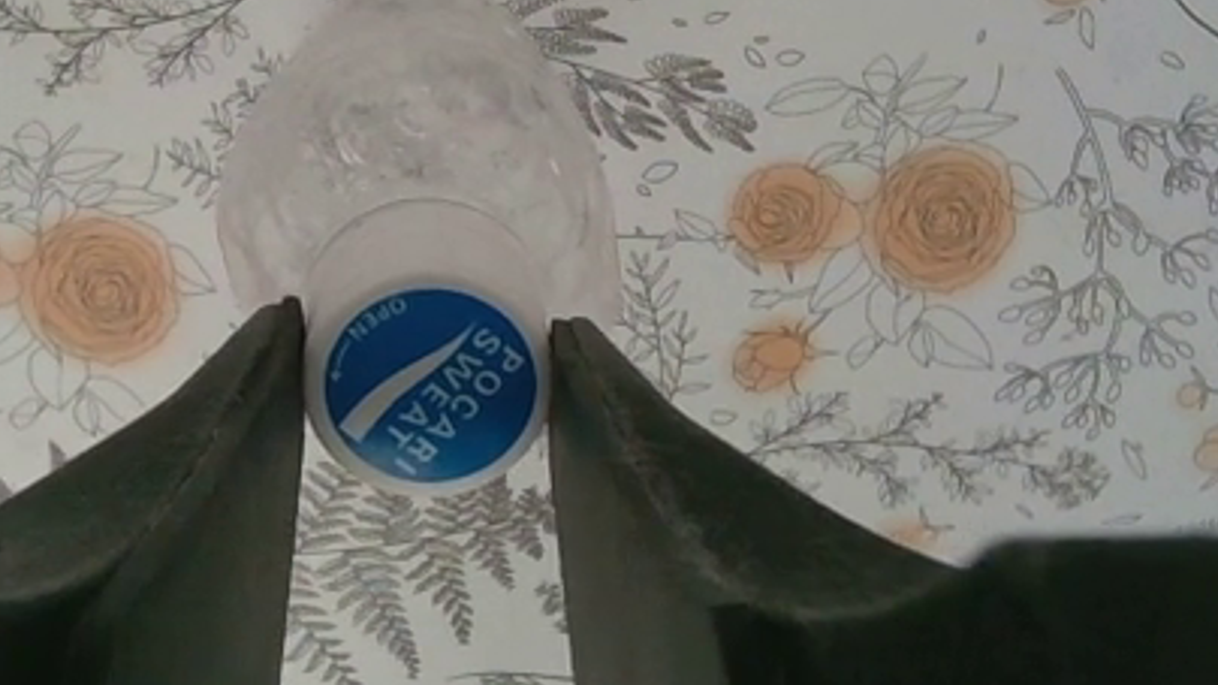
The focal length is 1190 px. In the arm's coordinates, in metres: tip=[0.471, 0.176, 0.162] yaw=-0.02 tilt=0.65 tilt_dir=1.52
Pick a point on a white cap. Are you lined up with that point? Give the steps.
White cap: pixel (423, 291)
Going straight down, the gripper lands at: (426, 334)
Gap right in the image: about 0.000 m
Gap up in the image: about 0.010 m
Image right, in the arm's axes = (cos(yaw), sin(yaw)) = (cos(-0.02), sin(-0.02)) = (1.000, -0.020)
Image up, in the arm's axes = (-sin(yaw), cos(yaw)) = (0.020, 1.000)
Move = gap right * image right + gap up * image up = 0.000 * (1.000, -0.020) + 0.010 * (0.020, 1.000) = (0.000, 0.010) m
Goal = tip + move = (0.471, 0.176) + (0.000, 0.010) = (0.471, 0.186) m
Distance to move = sqrt(0.000^2 + 0.010^2) = 0.010 m
Lined up (within 0.02 m)? 0.010 < 0.02, so yes
